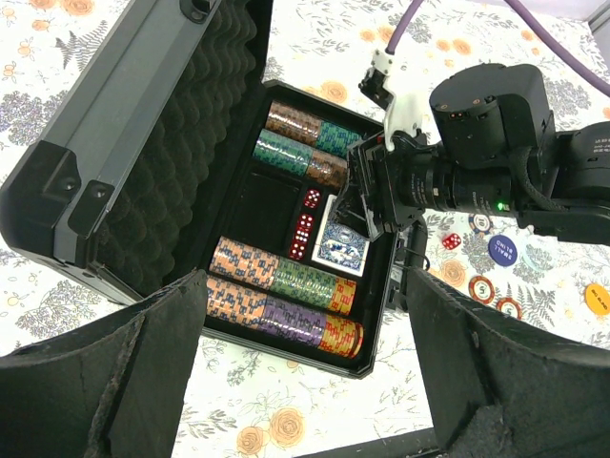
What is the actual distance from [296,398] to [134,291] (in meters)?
0.241

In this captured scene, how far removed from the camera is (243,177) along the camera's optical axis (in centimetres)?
44.8

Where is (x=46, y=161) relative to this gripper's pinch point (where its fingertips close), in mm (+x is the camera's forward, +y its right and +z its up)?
(16, -116, 50)

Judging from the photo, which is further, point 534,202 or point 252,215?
point 252,215

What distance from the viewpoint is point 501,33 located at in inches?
28.11

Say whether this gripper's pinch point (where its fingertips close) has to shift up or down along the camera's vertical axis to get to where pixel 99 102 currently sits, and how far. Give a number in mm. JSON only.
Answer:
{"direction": "up", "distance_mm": 82}

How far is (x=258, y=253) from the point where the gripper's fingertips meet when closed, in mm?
261

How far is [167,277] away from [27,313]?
0.501 feet

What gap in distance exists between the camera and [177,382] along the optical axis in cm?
11.5

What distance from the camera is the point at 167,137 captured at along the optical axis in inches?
10.59

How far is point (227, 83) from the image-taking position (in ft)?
1.238

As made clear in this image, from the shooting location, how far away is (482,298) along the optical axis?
511 mm

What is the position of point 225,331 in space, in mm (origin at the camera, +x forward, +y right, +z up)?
(380, -87, -103)

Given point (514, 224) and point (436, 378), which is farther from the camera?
point (514, 224)

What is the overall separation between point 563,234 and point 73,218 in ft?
0.976

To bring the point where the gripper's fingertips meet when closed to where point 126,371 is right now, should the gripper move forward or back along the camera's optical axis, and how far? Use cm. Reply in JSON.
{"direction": "back", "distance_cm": 6.6}

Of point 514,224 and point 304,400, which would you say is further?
point 514,224

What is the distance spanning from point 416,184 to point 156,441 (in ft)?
0.951

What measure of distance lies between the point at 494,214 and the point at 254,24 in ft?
0.989

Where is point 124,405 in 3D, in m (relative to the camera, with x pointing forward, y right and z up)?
(0.083, -0.042, -0.039)

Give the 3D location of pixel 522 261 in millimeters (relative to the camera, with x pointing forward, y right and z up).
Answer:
(551, 315, -47)

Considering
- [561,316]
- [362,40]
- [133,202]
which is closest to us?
[133,202]

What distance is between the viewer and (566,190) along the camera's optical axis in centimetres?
25.4

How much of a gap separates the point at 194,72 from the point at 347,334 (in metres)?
0.287

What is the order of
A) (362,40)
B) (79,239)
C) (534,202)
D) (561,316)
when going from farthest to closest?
(362,40)
(561,316)
(534,202)
(79,239)

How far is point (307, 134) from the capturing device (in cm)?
47.5

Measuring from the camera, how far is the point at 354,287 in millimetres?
421
